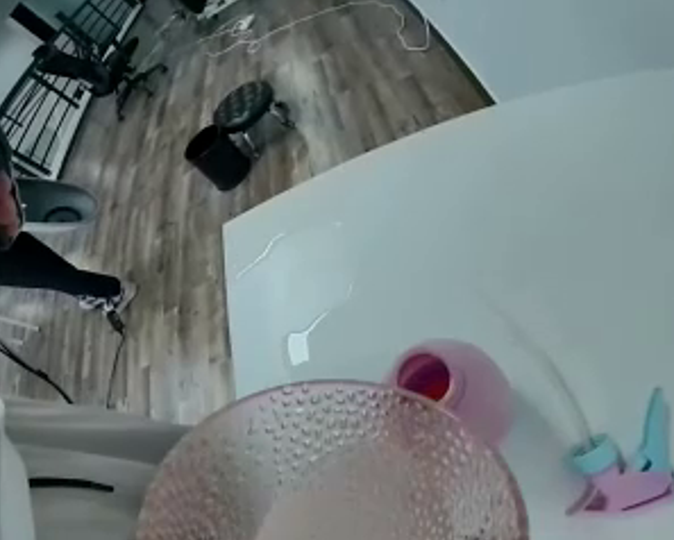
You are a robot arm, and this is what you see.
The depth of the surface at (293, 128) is 1838 mm.
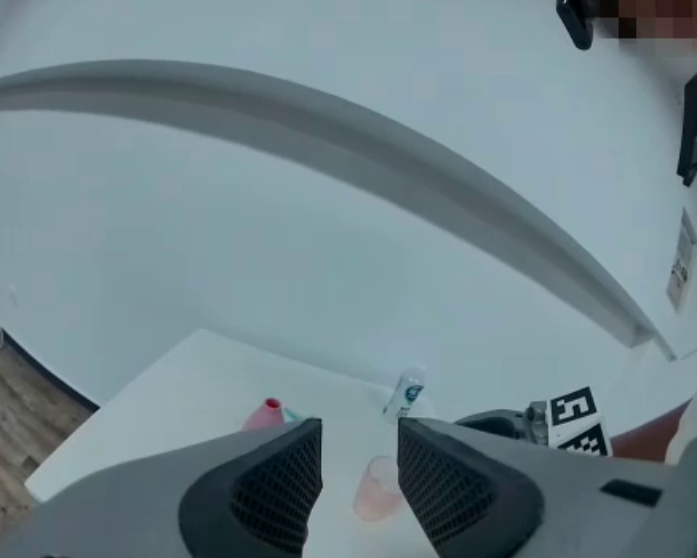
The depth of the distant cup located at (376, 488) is 288 mm.
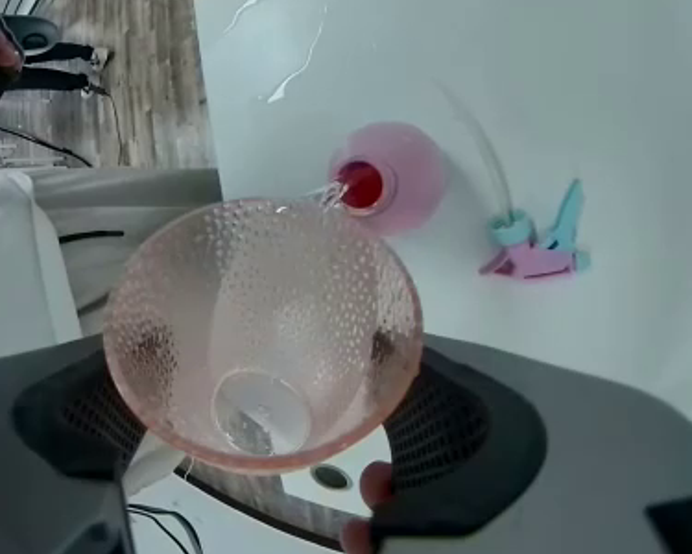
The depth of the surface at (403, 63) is 210 mm.
